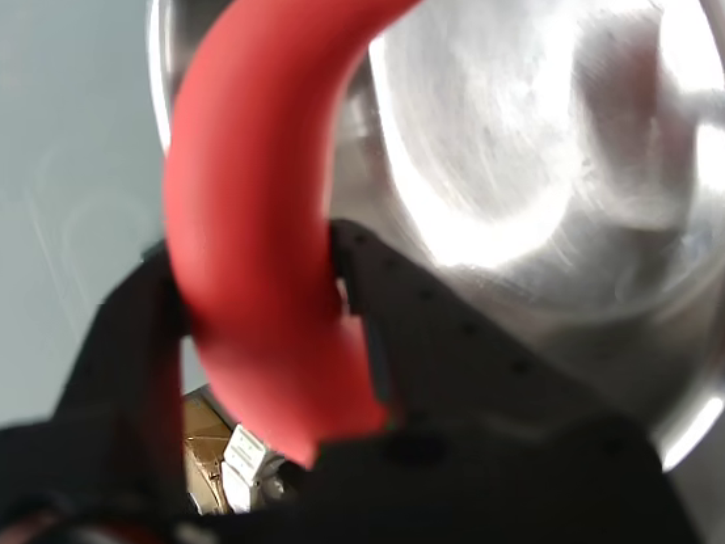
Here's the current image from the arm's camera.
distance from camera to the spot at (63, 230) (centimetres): 40
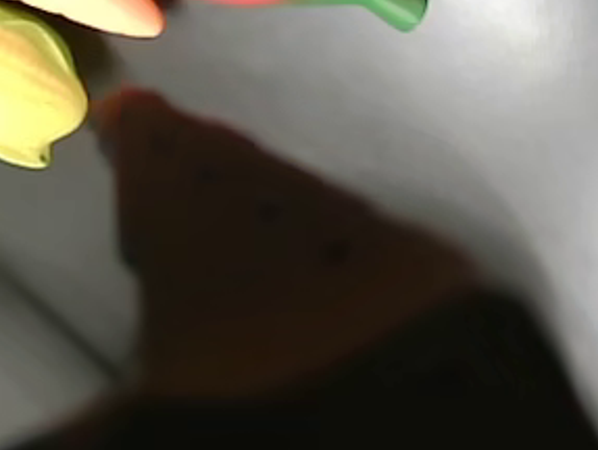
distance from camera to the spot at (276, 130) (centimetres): 26
